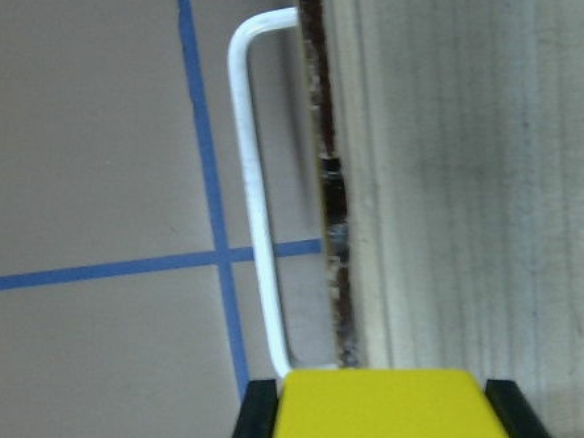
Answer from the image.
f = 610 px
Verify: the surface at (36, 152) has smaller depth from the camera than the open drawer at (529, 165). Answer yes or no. no
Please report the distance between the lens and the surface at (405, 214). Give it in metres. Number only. 0.291
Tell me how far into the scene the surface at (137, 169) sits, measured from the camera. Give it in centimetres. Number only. 41.4
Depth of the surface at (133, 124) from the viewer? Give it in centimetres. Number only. 40.8
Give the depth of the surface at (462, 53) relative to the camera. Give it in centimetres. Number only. 27.4
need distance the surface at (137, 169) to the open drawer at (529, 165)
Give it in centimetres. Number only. 25.2
